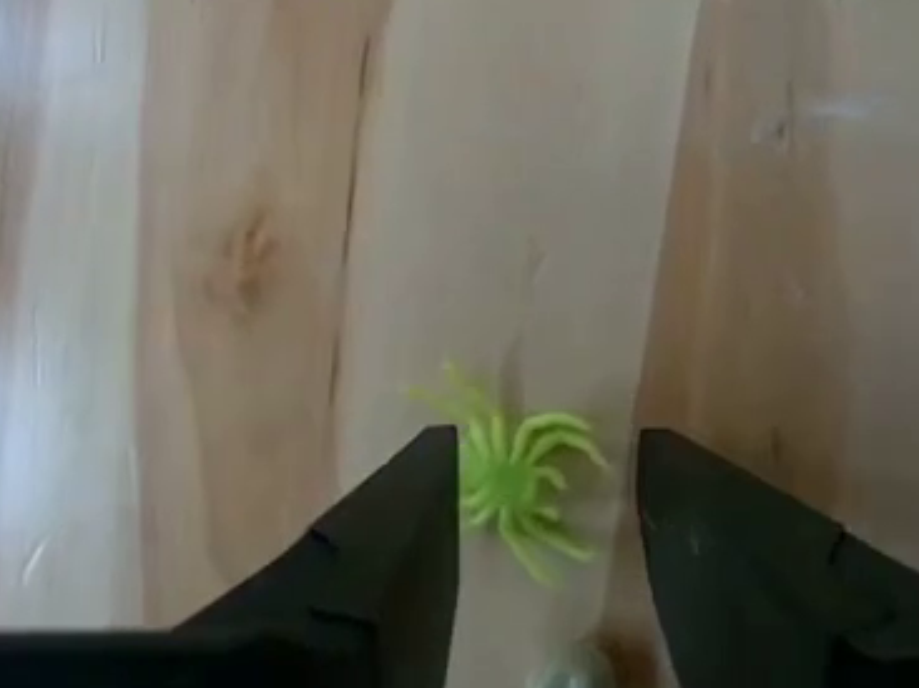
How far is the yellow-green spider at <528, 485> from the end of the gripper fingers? Approx. 0.008 meters.
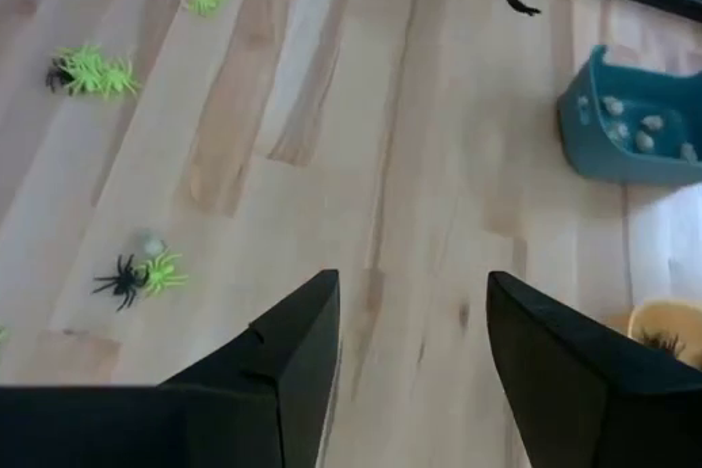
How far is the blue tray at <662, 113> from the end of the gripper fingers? Approx. 0.415 meters.
